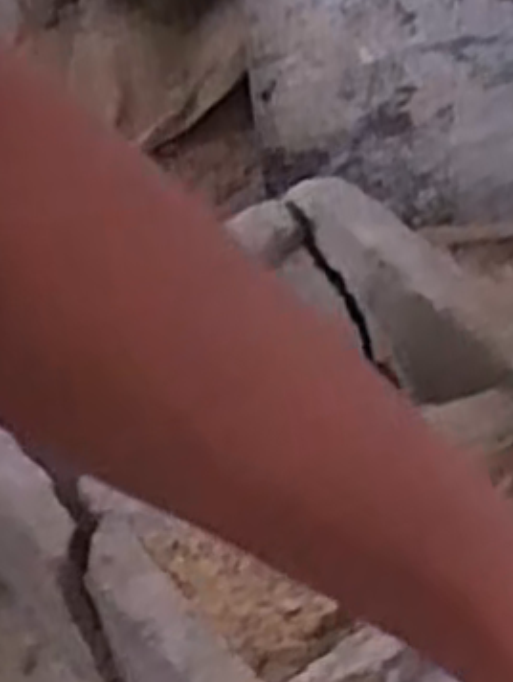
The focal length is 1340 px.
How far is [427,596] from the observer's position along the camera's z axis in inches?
12.48

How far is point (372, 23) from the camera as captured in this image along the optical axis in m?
0.695

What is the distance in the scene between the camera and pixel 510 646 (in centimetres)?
32.3

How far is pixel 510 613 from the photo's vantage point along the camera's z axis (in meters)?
0.317

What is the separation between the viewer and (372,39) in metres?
0.692

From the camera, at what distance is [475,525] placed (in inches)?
12.26

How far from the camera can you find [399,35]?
0.693 meters

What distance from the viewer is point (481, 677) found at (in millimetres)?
331
